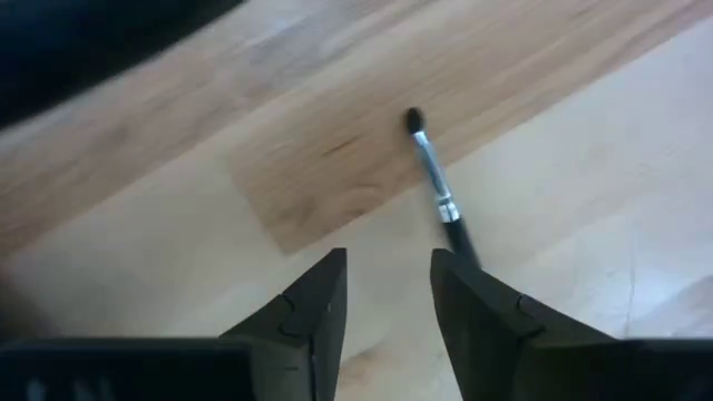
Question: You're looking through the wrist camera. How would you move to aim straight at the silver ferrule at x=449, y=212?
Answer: 19 millimeters right; 13 millimeters up

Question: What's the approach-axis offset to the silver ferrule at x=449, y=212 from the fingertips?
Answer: 12 millimeters

